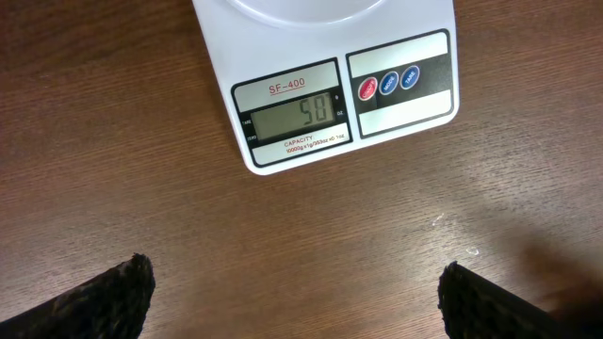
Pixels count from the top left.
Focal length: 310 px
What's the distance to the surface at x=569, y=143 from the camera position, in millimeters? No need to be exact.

About 242 mm.

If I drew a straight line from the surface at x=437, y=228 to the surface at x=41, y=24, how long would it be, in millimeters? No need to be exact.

About 307 mm.

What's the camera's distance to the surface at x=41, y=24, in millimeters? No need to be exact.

About 186 mm.

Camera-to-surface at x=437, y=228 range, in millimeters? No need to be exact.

About 246 mm.

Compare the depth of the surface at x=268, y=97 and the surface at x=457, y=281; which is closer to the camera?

The surface at x=457, y=281.

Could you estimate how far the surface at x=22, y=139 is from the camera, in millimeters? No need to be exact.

About 199 mm.

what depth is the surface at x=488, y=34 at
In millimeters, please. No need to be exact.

About 216 mm.

